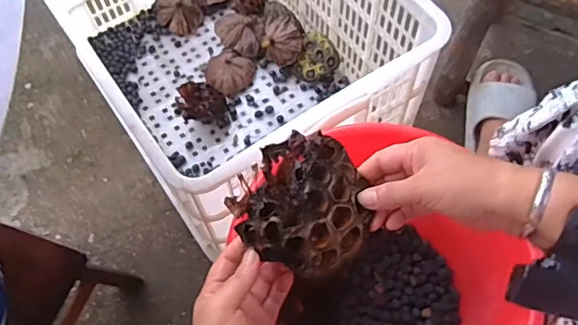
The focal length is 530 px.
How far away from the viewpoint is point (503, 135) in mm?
728

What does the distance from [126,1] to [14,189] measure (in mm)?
409

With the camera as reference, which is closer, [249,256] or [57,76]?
[249,256]

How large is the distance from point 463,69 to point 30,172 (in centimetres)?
76.7

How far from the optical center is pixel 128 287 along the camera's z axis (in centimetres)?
81.5

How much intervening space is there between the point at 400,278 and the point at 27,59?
81.4 centimetres

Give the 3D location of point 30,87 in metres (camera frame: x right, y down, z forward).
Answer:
(-0.492, -0.142, 0.999)

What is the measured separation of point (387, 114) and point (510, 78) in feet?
0.886

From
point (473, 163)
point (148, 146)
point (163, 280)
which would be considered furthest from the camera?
point (163, 280)

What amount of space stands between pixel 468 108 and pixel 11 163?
808mm

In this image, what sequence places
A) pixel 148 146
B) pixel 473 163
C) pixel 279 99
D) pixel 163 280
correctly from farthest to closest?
pixel 279 99 > pixel 163 280 > pixel 148 146 > pixel 473 163

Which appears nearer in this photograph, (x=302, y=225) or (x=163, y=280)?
(x=302, y=225)

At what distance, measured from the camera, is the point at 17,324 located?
1.990 ft

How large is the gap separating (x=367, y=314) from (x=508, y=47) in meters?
0.598

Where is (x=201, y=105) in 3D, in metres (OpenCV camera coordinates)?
(-0.152, -0.098, 0.906)

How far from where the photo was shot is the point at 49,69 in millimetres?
1015

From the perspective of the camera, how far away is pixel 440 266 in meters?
0.727

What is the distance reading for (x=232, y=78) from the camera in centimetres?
95.3

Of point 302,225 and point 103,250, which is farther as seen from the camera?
point 103,250

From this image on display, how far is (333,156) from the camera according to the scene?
436mm

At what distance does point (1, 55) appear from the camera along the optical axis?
1.549ft

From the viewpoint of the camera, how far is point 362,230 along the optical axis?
1.434 feet

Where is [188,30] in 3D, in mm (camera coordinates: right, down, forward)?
(-197, -260, 1031)
